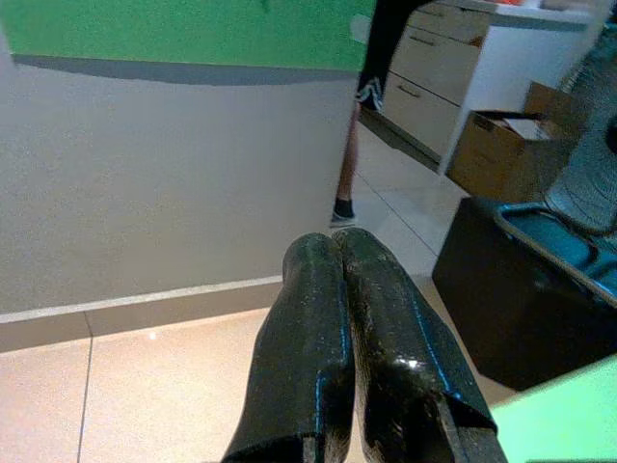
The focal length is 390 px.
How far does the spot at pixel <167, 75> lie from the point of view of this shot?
66.2 cm
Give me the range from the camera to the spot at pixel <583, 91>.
79.7 cm
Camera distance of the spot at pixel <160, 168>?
75.8 cm
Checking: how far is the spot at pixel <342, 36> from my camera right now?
72.1 cm
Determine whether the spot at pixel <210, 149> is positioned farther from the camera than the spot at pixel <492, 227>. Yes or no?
no
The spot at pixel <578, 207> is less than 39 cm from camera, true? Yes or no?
no
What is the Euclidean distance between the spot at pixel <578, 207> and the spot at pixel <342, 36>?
63.2 cm
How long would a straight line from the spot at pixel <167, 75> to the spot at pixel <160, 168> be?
17.8 cm
